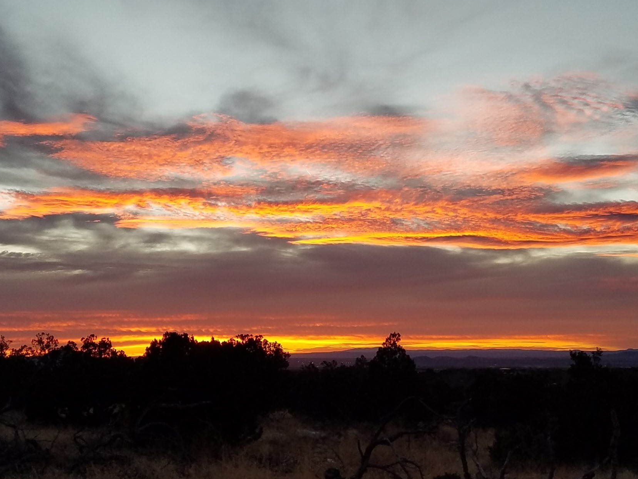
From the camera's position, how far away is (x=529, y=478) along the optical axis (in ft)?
59.3

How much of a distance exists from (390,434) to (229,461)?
1240cm

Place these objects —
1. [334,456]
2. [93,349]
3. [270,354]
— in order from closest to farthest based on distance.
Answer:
[334,456], [270,354], [93,349]

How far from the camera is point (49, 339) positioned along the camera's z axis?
40557 mm

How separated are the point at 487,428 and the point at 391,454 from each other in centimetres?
1300

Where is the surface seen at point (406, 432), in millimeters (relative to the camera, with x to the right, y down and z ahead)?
(1443, 3167, 10677)

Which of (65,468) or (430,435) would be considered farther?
(430,435)

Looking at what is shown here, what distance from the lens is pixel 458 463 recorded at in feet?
63.4

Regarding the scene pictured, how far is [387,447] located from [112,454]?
31.3ft

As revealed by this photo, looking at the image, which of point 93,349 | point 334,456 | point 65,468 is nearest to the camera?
point 65,468

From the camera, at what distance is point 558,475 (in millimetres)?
18432

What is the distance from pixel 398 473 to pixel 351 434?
1203 cm

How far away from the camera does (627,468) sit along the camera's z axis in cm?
2018

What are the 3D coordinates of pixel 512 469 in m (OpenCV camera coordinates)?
(5.89, 7.02, 19.75)

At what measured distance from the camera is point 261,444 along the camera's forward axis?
22969 millimetres

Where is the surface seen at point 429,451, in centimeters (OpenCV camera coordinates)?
(377, 720, 2210)

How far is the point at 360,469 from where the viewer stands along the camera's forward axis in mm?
11277

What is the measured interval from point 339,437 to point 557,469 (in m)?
9.95

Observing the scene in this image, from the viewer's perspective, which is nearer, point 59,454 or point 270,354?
point 59,454

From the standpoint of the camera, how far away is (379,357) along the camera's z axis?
36003 millimetres

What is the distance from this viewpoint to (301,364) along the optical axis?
53.5 meters

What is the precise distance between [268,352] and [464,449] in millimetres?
16254

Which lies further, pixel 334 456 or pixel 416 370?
pixel 416 370
